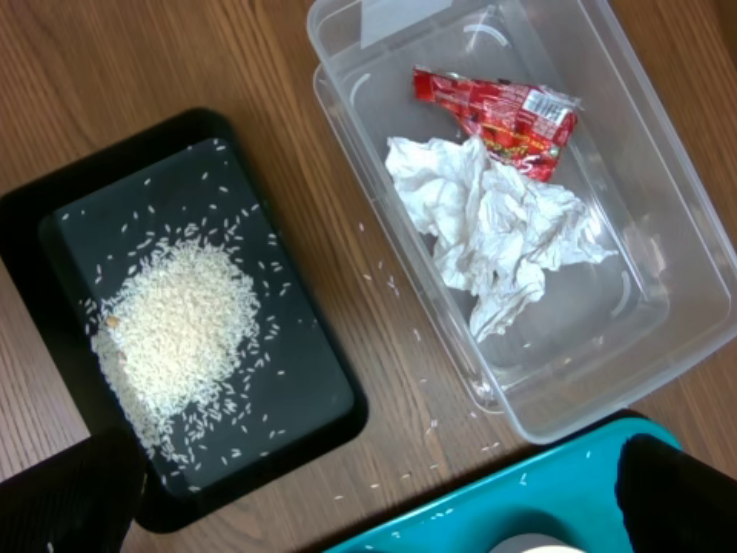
Which one is closer up, the surface at [607, 71] or the surface at [244, 426]? Tell me briefly. The surface at [607, 71] is nearer the lens.
In this picture, how far from the camera is the surface at [307, 444]? Tell me briefly. Looks like 0.402 m.
The surface at [57, 527] is it farther from camera than the surface at [536, 40]? Yes or no? No.
farther from camera: the surface at [99, 460] than the surface at [315, 496]? Yes or no? No.
